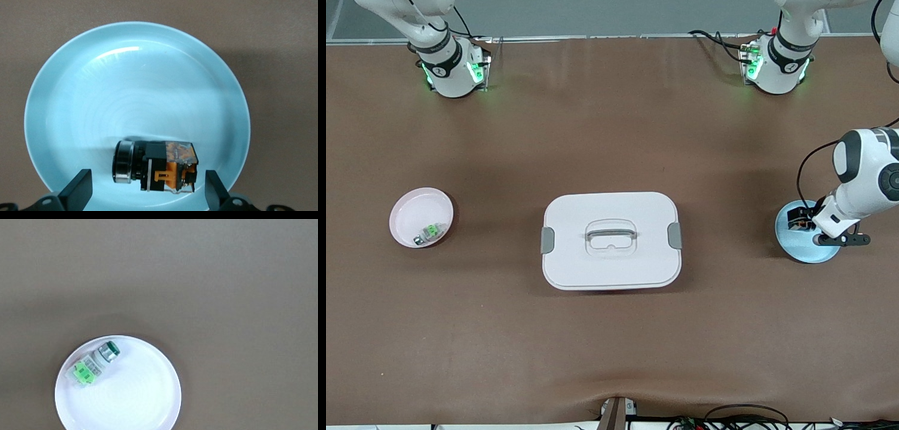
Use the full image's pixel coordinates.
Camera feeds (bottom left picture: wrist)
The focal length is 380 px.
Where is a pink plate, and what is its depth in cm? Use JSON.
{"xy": [131, 418], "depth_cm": 56.8}
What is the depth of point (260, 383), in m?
0.554
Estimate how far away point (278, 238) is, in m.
0.520
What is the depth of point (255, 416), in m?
0.563
